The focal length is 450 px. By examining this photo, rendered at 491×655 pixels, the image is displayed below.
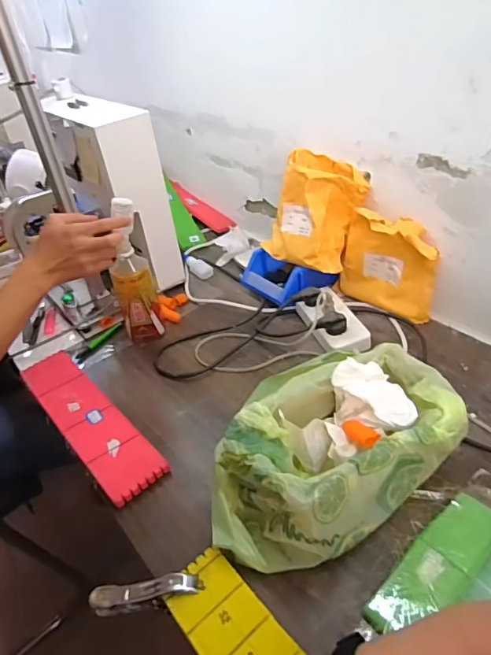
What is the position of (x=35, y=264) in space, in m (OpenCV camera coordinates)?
(-0.300, -0.091, 0.644)

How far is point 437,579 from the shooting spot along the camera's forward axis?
1.442 feet

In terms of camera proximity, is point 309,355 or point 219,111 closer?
point 309,355

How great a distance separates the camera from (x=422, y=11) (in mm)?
587

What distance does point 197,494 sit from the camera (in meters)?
0.566

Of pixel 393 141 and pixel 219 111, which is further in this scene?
pixel 219 111

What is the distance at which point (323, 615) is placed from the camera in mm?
446

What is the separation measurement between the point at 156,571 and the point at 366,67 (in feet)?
2.432

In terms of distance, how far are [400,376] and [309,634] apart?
304mm

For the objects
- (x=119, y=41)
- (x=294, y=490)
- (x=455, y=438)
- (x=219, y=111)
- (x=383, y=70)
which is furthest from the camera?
(x=119, y=41)

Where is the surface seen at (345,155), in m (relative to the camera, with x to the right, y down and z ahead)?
(0.176, -0.304, 0.795)

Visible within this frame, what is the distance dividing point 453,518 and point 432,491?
1.64 inches

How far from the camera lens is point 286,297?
0.813m

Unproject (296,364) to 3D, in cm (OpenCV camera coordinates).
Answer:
(8.2, 6.0, 72.7)

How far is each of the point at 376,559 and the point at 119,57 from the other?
1289 millimetres

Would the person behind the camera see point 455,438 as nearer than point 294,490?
No

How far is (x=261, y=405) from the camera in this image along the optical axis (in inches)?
19.77

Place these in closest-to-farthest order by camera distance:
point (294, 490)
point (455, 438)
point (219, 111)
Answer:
point (294, 490), point (455, 438), point (219, 111)

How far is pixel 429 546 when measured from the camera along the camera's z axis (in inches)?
18.50

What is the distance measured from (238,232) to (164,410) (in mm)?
492

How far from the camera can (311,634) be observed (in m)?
0.431

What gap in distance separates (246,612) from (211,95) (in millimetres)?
983

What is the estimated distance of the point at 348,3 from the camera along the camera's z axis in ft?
2.157
